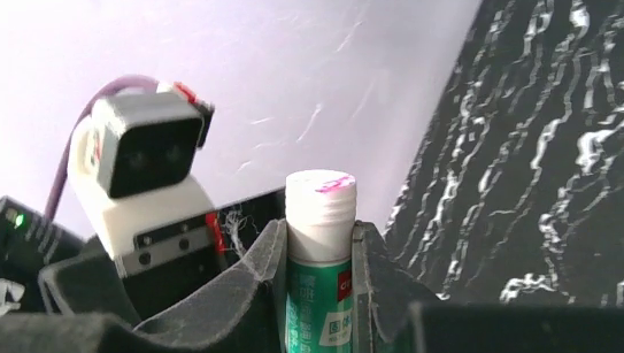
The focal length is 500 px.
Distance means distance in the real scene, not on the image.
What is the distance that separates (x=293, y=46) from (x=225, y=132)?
0.138 m

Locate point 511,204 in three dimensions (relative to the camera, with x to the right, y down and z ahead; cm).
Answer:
(20.2, 2.8, 48.9)

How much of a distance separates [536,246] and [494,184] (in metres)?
0.092

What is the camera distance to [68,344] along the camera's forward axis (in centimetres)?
3.4

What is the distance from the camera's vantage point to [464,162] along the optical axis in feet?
1.881

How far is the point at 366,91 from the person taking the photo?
674 millimetres

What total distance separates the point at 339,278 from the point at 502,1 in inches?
21.85

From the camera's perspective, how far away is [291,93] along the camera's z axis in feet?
2.124

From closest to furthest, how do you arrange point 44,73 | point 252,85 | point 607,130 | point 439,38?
point 607,130 → point 44,73 → point 252,85 → point 439,38

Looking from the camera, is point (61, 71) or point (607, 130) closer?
point (607, 130)

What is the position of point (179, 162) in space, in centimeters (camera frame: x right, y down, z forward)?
(-6.0, -0.6, 23.5)

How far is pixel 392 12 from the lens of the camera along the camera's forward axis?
0.647 meters

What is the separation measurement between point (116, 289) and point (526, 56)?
483mm

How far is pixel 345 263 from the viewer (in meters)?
0.135

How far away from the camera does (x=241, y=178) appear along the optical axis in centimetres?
66.7

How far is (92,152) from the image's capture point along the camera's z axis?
22.2 centimetres

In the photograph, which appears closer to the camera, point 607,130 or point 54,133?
point 607,130

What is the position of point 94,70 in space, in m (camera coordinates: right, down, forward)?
(-0.242, -0.119, 0.575)

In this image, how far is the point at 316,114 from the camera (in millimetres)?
665

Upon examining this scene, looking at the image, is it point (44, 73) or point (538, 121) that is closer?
point (538, 121)

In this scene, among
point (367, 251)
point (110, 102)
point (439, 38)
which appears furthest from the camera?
point (439, 38)

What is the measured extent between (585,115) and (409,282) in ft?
1.368

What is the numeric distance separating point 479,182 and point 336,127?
0.219 metres
